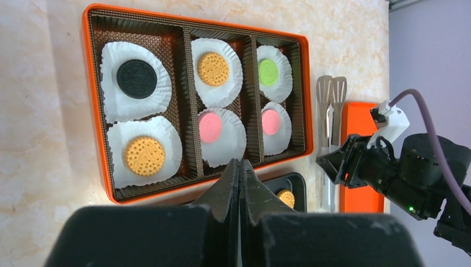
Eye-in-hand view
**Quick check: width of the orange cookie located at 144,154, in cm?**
4.7cm

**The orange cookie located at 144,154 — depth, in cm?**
29.5cm

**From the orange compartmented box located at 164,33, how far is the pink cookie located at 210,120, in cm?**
12.8cm

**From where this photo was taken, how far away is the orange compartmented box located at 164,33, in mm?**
301mm

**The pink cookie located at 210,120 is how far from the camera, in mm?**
345mm

